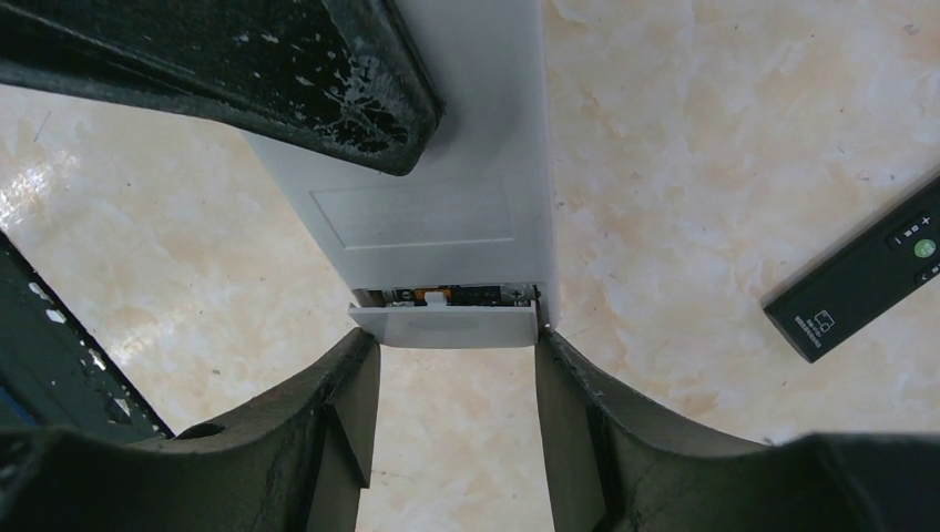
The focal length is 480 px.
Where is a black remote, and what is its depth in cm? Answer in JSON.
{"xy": [876, 270], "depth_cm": 23.0}
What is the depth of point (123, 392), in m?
0.279
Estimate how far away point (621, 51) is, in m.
0.221
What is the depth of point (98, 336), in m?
0.272
